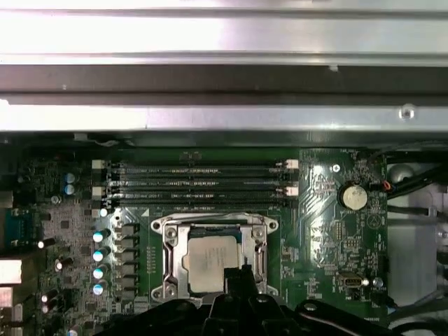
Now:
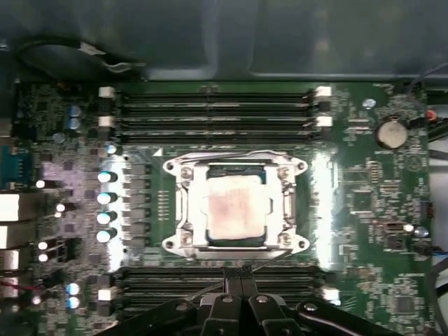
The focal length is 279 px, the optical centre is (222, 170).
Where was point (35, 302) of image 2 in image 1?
out of view
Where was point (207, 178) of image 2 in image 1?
[189, 238]
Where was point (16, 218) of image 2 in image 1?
[19, 281]
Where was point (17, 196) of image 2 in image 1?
[19, 262]
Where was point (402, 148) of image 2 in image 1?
[364, 208]
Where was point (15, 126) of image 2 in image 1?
[17, 196]
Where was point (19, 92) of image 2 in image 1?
[19, 158]
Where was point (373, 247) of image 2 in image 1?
[336, 295]
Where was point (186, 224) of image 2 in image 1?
[171, 277]
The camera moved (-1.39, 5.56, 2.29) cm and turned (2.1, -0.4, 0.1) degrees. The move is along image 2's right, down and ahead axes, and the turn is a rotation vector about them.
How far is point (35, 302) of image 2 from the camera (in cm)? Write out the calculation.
In image 1: out of view, so can't triangulate
Estimated depth ≈ 18.4 cm
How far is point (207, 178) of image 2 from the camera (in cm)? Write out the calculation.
In image 1: (189, 238)
Lens distortion: small
With the camera's turn undone = (189, 238) rotated by (-2.1, 0.4, -0.1) degrees = (191, 249)
Shift in y = 249 − 178 = 71 px
Pixels from centre = 249 − 170 = 79 px
Depth = (focal length × move down − pixels from centre × move ahead) ÷ shift = (279 × 5.56 − 79 × 2.29) ÷ 71 = (1551.24 − 180.91) ÷ 71 = 1370.33 ÷ 71 = 19.3 cm
